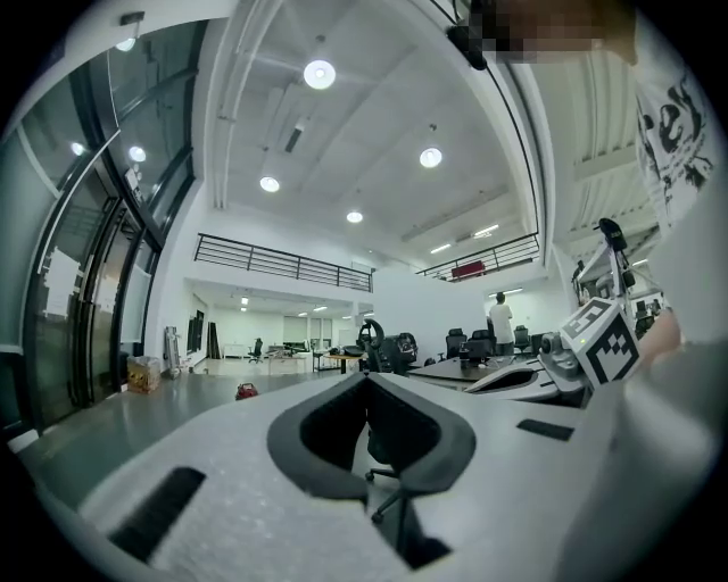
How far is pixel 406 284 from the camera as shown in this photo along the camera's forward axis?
568.3 cm

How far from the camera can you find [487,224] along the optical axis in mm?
7064

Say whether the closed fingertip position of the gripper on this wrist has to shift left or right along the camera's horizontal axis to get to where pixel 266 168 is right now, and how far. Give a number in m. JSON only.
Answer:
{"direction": "left", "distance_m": 2.852}

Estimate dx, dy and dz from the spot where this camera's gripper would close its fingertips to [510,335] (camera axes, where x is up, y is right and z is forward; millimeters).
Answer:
(-909, 2971, 2707)

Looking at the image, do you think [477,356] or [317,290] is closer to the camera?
[477,356]

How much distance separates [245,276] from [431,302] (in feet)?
17.730

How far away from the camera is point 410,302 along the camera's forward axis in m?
5.428

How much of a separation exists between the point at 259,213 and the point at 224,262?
6.774ft

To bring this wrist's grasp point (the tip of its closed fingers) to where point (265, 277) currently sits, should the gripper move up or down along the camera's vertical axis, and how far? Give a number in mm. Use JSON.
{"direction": "up", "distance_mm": 375}

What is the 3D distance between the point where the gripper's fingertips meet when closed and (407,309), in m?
5.540

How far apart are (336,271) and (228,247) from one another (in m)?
3.689

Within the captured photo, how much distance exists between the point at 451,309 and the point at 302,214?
591.6 centimetres

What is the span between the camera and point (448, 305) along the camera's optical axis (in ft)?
14.672

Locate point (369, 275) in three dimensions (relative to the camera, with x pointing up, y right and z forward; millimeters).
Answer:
(576, 218, 7395)

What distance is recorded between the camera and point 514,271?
13.916ft

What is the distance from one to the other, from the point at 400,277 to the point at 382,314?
149.1 centimetres

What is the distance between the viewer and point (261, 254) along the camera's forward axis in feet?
15.487

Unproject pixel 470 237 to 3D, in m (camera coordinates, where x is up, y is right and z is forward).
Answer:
(2.707, 5.527, 7.907)

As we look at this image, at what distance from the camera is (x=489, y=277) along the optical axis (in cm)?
477.4

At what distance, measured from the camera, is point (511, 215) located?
20.436 ft

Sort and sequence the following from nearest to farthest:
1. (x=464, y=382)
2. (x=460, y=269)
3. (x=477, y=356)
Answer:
(x=464, y=382)
(x=477, y=356)
(x=460, y=269)

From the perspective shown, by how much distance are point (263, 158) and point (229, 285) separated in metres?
3.680

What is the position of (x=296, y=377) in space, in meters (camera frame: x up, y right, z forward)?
(-2.363, -1.790, 4.071)

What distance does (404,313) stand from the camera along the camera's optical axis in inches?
216.73

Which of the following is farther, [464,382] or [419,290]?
[419,290]

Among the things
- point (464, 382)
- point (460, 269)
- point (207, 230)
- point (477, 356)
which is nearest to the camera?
point (464, 382)

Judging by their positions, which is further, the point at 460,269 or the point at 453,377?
the point at 460,269
